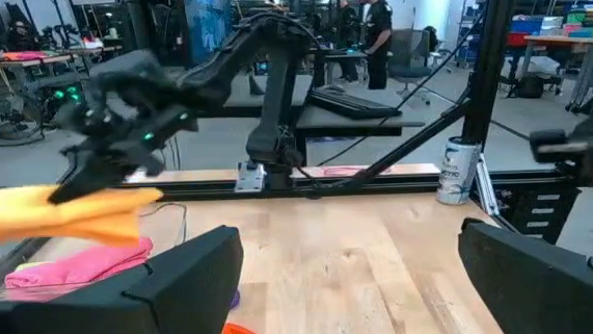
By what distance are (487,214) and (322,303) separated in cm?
36.6

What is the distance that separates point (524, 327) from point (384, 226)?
52.5cm

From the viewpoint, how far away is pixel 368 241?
1.794 feet

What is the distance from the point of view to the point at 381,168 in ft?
2.325

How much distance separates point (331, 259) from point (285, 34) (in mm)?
396

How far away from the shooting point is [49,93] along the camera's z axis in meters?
3.593

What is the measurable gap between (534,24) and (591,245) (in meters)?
2.885

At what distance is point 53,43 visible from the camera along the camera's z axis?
3.854m

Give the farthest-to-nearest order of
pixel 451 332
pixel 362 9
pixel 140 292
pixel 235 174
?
pixel 362 9, pixel 235 174, pixel 451 332, pixel 140 292

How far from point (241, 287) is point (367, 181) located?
1.183ft

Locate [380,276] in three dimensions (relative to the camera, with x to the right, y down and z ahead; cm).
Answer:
(12.1, 15.7, 47.5)

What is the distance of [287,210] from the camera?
643mm

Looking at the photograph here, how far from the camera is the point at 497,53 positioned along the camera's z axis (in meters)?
0.561

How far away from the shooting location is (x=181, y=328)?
2.79 inches

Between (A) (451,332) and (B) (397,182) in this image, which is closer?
(A) (451,332)

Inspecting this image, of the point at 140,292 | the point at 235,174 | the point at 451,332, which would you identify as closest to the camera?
the point at 140,292

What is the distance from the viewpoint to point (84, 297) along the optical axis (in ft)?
0.202

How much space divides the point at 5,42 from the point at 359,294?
4.580 meters

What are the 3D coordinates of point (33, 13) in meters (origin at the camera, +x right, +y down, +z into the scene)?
(-2.801, -1.636, 3.719)

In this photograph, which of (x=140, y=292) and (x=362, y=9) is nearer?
(x=140, y=292)

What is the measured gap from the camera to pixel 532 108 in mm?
3550

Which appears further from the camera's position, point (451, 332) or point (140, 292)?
point (451, 332)

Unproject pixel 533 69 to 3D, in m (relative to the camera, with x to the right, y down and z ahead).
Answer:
(2.635, -1.086, 3.657)
